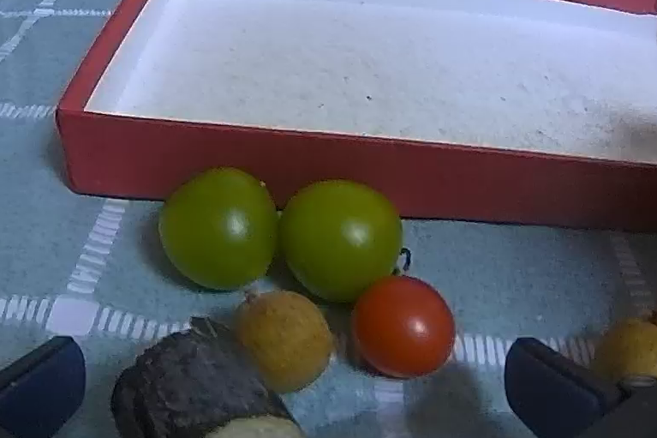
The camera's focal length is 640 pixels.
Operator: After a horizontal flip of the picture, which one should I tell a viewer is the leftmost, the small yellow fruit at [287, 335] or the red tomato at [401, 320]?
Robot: The red tomato.
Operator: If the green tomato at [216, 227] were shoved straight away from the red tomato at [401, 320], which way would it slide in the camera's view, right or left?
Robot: Left.
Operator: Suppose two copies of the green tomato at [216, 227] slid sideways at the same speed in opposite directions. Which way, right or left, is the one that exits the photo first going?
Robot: Left.
